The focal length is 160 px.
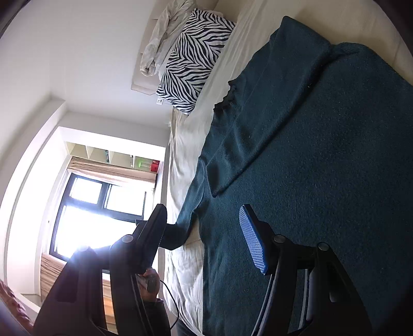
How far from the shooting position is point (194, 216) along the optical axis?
1.425 ft

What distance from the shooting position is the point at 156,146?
2168 mm

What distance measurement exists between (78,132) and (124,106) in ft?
2.65

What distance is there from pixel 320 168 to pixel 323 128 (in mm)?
39

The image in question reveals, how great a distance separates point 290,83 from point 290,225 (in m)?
0.17

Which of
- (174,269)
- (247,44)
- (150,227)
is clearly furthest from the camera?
(174,269)

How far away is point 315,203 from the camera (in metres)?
0.12

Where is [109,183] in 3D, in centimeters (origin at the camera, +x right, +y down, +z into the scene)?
(-161.9, 31.9, 248.2)

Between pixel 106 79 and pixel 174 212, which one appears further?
pixel 106 79

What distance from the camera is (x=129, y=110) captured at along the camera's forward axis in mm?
2034

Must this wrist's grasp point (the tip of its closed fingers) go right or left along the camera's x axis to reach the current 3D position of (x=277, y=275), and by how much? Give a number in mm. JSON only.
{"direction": "right", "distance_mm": 31}

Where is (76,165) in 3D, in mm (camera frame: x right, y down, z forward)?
(-2175, 0, 2184)

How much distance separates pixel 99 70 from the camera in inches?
58.30

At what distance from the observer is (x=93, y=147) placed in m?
2.30

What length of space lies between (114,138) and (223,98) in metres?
2.06

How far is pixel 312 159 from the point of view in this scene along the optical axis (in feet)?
0.42

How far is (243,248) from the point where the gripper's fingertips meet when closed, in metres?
0.13

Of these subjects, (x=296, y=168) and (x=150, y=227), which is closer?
(x=150, y=227)

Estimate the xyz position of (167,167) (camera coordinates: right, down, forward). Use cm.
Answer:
(-40.5, 2.2, 192.2)

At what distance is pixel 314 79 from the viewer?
12.7 cm

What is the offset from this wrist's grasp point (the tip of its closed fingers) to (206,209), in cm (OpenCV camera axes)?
(1.1, 6.4, 23.0)

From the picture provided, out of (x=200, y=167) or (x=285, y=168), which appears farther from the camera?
(x=200, y=167)

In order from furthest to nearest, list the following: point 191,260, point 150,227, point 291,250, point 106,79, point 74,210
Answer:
point 74,210
point 106,79
point 191,260
point 150,227
point 291,250

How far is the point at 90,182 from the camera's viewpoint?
7.786ft

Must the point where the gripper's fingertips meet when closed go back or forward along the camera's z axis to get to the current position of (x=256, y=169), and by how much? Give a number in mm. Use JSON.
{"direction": "forward", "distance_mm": 93}

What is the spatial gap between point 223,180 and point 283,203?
0.513 feet

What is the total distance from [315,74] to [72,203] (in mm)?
3056
